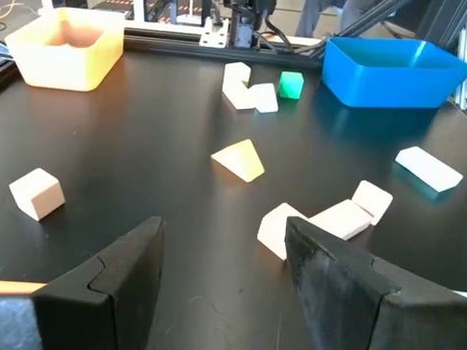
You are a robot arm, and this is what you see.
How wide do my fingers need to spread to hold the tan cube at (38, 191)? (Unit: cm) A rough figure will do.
4 cm.
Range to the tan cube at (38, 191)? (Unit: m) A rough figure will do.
0.27 m.
